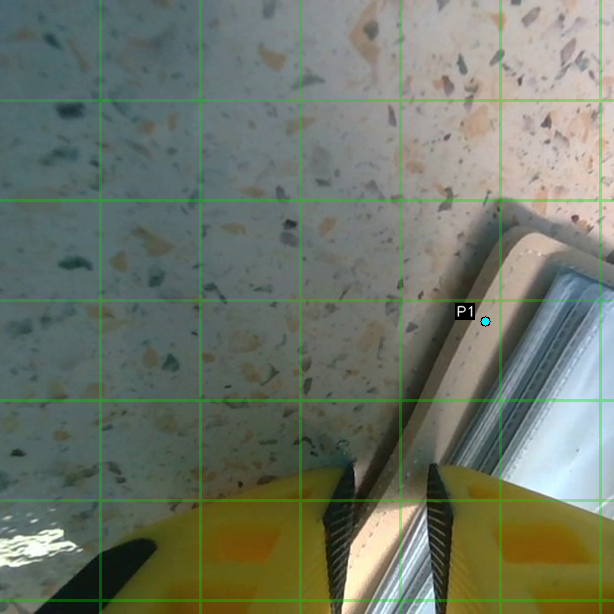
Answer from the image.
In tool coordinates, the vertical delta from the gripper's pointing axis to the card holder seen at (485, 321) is 32mm up.
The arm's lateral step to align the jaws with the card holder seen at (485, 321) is 16mm to the right.
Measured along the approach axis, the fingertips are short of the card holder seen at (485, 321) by 8mm.
